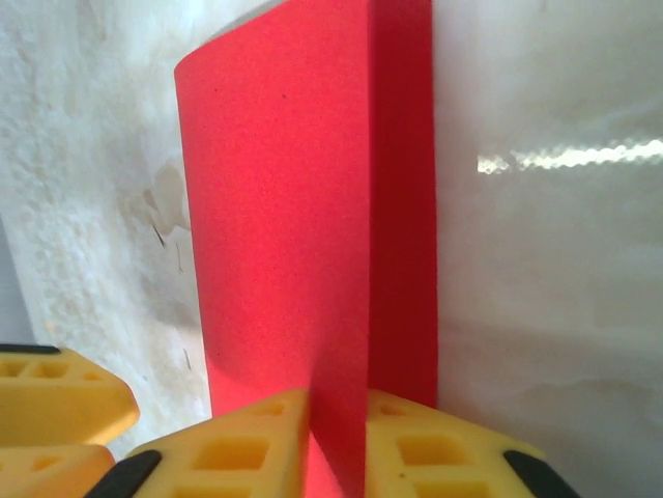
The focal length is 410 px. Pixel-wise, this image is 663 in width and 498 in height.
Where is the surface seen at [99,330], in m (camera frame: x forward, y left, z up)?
(0.282, 0.162, -0.054)

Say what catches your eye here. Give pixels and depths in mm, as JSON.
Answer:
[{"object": "paper", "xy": [280, 208], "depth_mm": 96}]

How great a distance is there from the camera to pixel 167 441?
0.067 meters

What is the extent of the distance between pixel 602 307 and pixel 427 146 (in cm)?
3.9

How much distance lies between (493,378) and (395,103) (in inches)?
2.13

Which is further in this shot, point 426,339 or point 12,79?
point 12,79

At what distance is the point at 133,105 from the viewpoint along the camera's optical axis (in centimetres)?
16.1

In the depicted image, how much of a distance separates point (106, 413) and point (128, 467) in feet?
0.282

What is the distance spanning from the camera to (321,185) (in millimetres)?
83

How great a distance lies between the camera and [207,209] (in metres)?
0.129

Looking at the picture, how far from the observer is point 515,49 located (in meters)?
0.062

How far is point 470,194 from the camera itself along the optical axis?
0.238 feet

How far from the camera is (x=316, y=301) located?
0.089m

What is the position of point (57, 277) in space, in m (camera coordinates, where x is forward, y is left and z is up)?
(0.344, 0.234, -0.021)

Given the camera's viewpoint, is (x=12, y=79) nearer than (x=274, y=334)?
No

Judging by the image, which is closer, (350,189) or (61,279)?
(350,189)

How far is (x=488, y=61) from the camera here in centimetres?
6.5

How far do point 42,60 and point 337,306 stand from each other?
25.6cm
